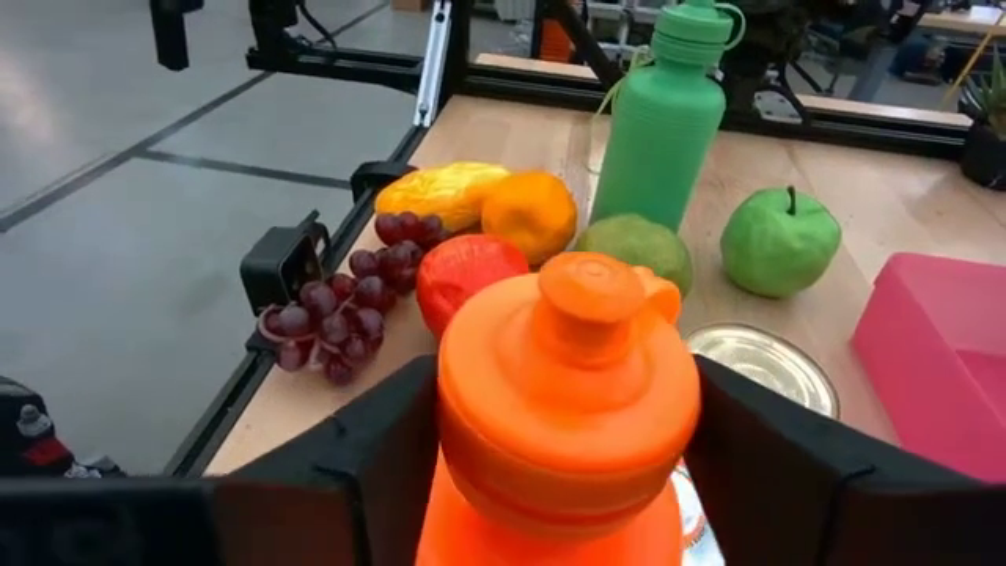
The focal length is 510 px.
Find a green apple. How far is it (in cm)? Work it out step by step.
Pixel: (780, 238)
Edges: (750, 289), (807, 195)
Size in the image = sqrt((807 - 750)^2 + (289 - 195)^2) = 110 px
True size ≈ 7.8 cm
Depth = focal length * true size / size in the image = 510 * 7.8 / 110 = 36.2 cm
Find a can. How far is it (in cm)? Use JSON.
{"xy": [760, 354], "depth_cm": 28.5}
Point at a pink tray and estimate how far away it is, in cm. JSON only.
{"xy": [931, 329], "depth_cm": 28.6}
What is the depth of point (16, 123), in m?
2.561
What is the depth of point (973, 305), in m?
0.334
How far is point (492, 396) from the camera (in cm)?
8.3
